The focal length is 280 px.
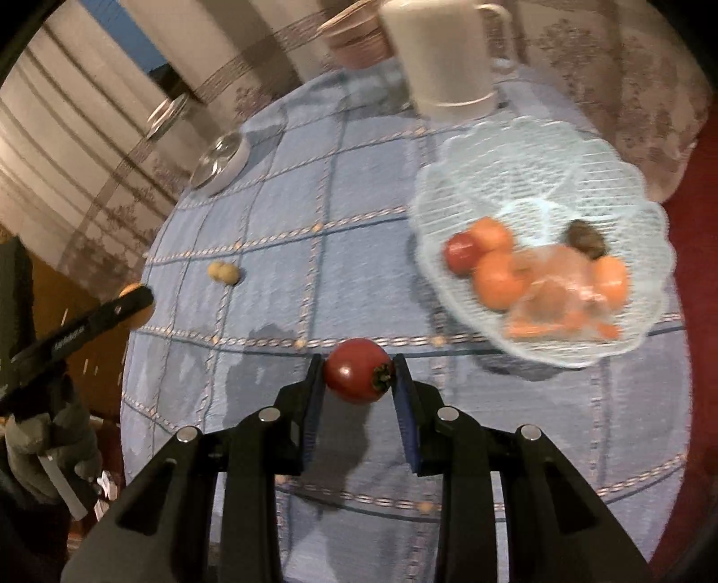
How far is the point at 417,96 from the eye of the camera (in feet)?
0.963

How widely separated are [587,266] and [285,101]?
1.764 feet

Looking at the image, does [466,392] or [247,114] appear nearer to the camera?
[466,392]

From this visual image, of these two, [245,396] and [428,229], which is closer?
[428,229]

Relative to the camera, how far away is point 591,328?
122 mm

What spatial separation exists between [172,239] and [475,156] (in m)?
0.509

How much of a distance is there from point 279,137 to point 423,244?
1.314 ft

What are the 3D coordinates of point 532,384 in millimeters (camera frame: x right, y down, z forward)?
(126, 65, 161)

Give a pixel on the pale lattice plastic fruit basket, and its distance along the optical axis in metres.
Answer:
(534, 180), 0.206 metres

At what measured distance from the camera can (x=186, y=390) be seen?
0.943 ft

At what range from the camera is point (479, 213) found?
0.729 feet

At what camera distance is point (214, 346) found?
11.67 inches

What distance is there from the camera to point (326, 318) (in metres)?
0.251

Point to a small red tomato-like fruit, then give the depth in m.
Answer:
[357,376], 0.106 m

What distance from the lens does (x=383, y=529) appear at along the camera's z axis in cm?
15.2

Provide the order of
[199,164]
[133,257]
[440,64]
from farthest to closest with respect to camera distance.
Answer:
[133,257] > [199,164] > [440,64]

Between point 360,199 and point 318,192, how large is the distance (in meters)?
0.062

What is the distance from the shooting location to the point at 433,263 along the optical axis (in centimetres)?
17.5

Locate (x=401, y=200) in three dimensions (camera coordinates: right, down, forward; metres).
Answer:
(0.046, -0.095, 0.267)
